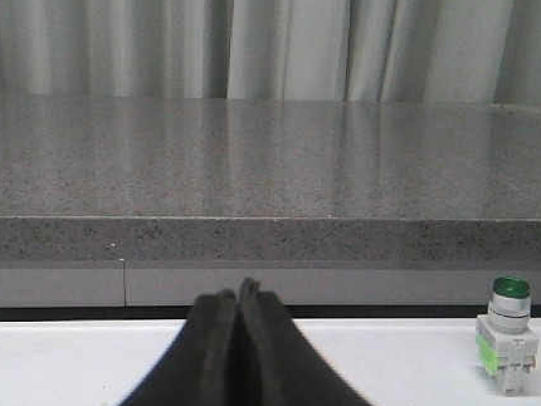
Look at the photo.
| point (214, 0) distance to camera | 107.7 cm |
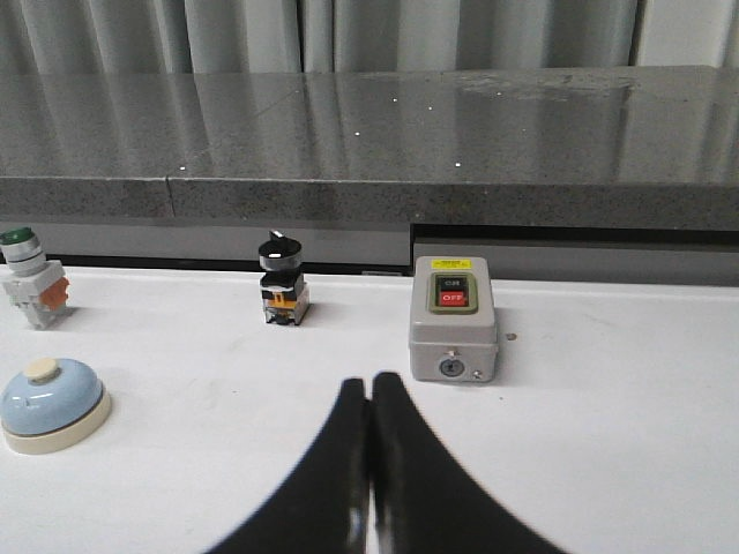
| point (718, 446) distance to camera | 33.8 cm |
